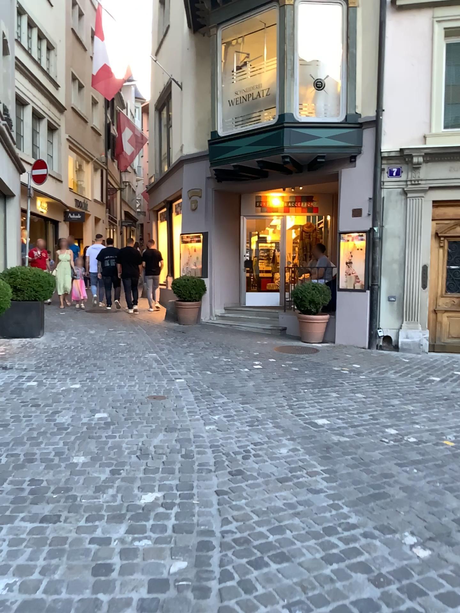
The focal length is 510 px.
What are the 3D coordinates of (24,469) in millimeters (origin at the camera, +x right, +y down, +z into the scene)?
(-1251, 1035, 3115)

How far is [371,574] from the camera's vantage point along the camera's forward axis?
213 cm

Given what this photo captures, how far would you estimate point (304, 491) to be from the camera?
2.91m

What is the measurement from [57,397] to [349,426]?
8.52 feet

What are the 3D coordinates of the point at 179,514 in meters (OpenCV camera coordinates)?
(-0.25, 1.10, 2.61)

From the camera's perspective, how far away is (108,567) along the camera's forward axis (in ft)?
7.04

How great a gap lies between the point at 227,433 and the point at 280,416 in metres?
0.65

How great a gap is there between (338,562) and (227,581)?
1.63 feet

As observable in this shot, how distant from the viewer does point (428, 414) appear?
4574mm

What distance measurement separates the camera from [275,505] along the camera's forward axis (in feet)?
8.93

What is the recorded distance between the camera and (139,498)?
2.79 meters

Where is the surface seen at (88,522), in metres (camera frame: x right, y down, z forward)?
(-0.69, 1.09, 2.51)

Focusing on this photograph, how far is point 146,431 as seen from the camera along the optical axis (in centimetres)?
391

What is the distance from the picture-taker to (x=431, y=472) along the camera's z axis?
3.25 meters

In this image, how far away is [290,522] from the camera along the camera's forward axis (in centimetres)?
254
